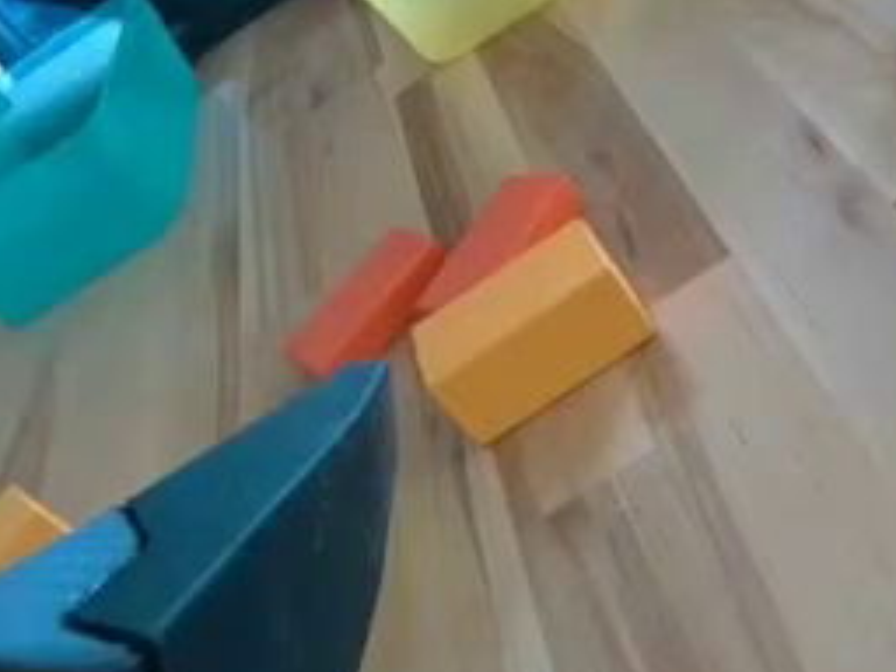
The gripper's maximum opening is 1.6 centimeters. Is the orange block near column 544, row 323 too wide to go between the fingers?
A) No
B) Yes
B
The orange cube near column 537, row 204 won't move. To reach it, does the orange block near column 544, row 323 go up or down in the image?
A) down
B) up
B
